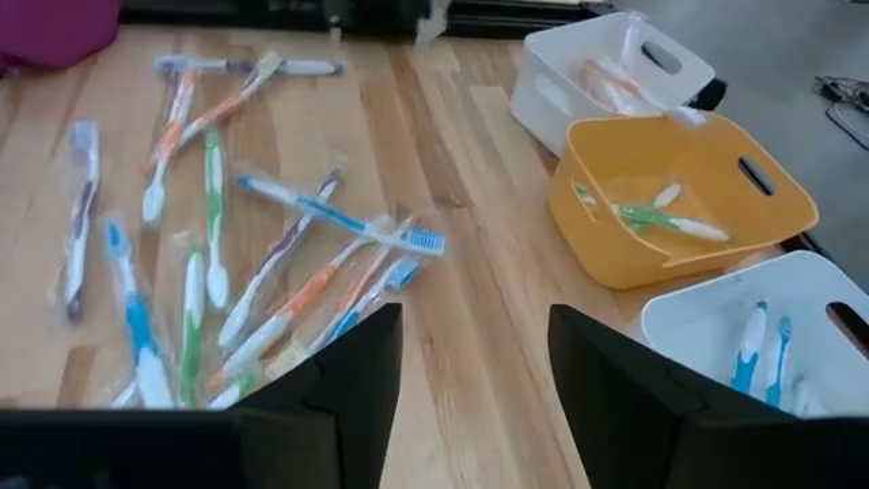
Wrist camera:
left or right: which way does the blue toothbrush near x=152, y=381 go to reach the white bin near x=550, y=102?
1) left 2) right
2
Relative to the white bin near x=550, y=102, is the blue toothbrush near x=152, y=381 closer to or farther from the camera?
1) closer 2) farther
1
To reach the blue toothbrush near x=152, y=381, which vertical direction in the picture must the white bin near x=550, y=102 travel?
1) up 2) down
2
